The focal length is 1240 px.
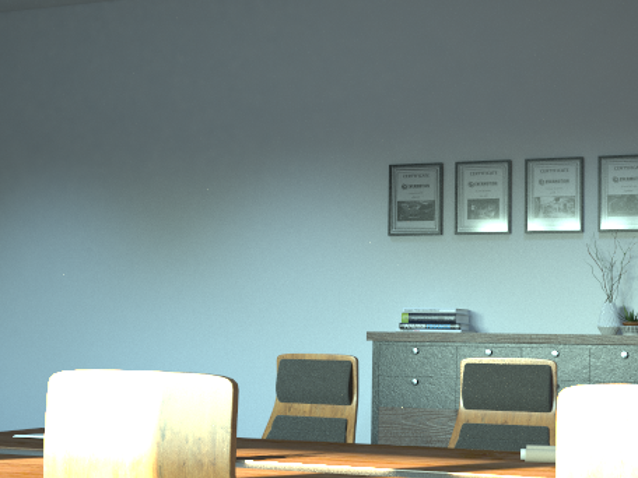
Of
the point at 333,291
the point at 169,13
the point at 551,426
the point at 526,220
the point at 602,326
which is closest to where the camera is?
the point at 551,426

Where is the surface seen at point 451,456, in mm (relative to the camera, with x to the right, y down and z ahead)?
(446, 733, 4154)

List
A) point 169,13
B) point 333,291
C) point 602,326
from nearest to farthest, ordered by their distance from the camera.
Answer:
point 602,326
point 333,291
point 169,13

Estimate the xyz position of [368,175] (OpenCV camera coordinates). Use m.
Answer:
(0.34, -0.44, 8.47)

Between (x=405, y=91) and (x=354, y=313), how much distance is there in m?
1.55

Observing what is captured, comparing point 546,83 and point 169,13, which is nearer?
point 546,83

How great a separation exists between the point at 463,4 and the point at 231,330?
2787 millimetres

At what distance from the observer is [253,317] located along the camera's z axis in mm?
8760

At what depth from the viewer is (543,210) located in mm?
7906

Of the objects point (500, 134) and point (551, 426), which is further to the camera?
point (500, 134)

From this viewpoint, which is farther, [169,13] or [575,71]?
[169,13]

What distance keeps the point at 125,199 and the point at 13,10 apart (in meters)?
1.86

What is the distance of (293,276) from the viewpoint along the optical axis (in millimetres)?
8658

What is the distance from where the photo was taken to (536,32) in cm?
804

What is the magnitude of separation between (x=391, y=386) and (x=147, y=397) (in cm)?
532

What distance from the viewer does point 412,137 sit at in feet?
27.4

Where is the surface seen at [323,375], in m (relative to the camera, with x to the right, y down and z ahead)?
(0.02, 0.57, 5.16)

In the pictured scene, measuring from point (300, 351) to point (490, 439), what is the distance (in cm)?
386

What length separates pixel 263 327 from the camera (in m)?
8.72

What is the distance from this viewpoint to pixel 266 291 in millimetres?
8735

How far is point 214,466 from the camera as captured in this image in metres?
2.19

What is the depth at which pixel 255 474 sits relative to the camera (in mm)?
3546

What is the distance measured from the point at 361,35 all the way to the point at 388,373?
248 centimetres
